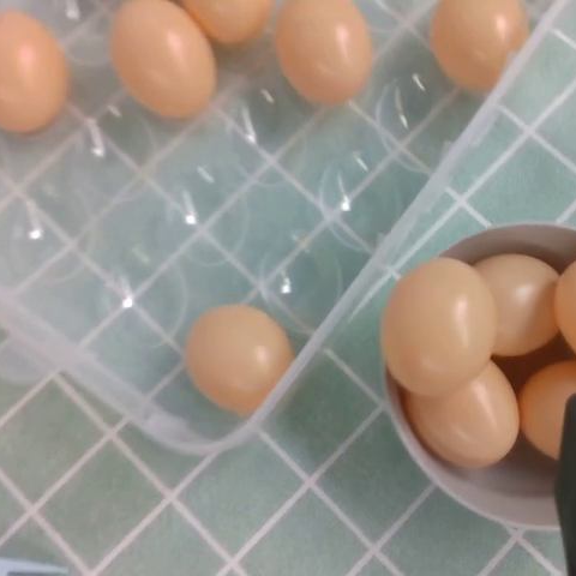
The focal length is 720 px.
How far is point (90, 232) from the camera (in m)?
0.33
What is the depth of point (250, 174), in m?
0.34
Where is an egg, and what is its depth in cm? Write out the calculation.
Location: (239, 357)
Opposite edges: (204, 395), (265, 314)
Span in the image = √((265 − 204)² + (395 − 314)²) = 101 px
True span ≈ 4.1 cm
Distance from the camera = focal length × true span ÷ span in the image = 720 × 4.1 ÷ 101 = 29.2 cm
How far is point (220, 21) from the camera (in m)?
0.33
